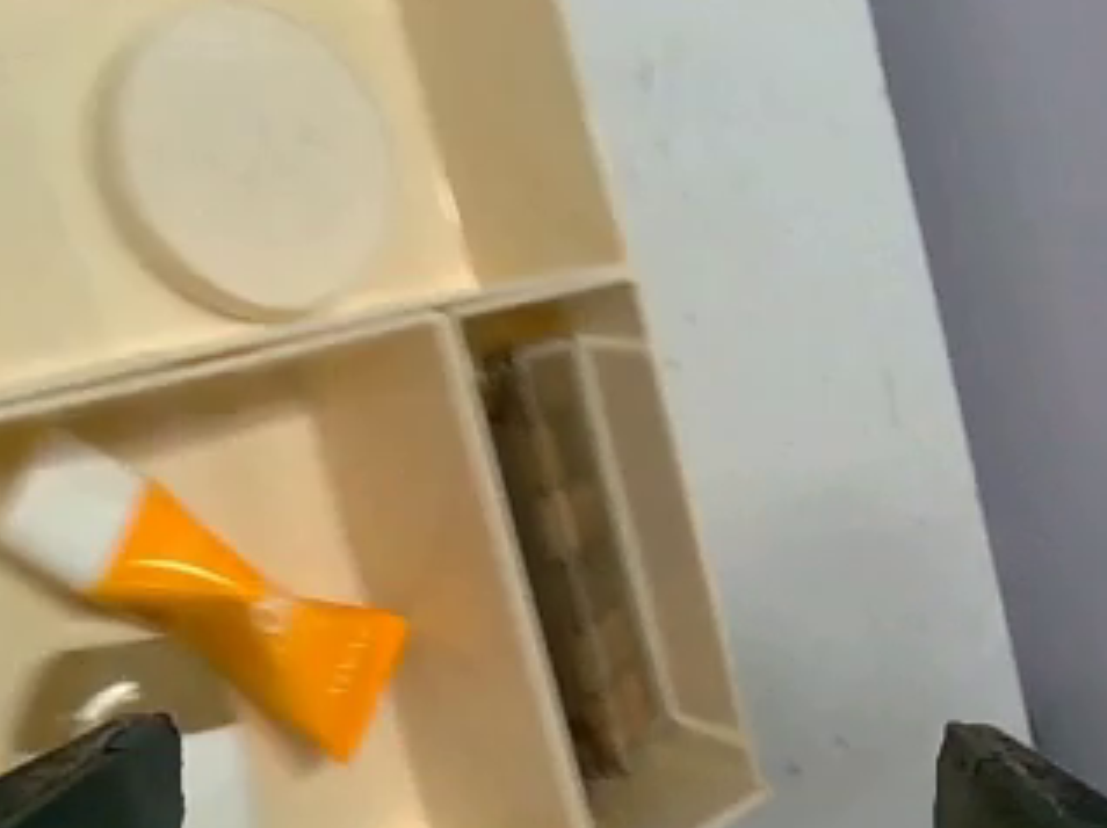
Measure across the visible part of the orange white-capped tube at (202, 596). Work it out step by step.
Physical span ≈ 11.2 cm
Edges: (13, 492), (382, 695)
Span in pixels = sqrt((382 - 13)^2 + (695 - 492)^2) = 421 px
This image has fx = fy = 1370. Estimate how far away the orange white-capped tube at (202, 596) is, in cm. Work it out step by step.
Depth = focal length * physical span / span in pixels = 1370 * 11.2 / 421 = 36.4 cm
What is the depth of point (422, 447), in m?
0.382
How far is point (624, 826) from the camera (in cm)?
41.3
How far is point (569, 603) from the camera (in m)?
0.432
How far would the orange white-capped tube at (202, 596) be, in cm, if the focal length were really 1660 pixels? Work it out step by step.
Depth = focal length * physical span / span in pixels = 1660 * 11.2 / 421 = 44.2 cm
